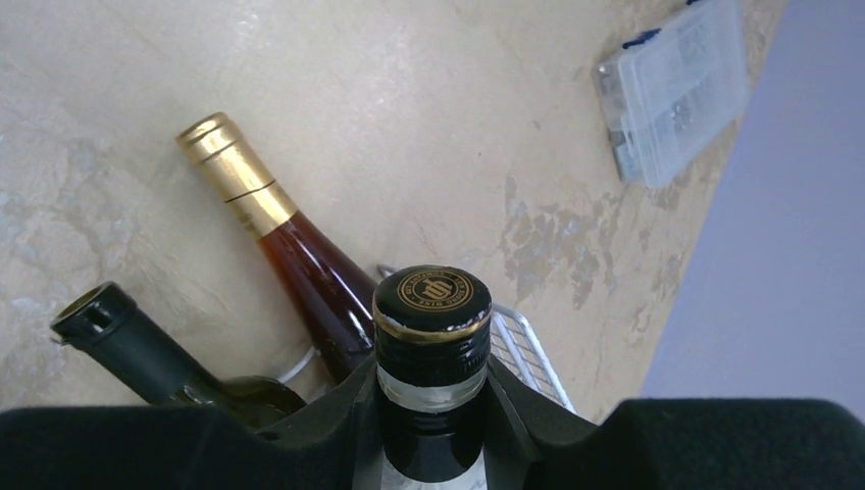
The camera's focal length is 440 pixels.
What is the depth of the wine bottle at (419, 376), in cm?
10.6
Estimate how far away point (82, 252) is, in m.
0.229
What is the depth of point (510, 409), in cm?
8.7
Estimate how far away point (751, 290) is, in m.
0.525
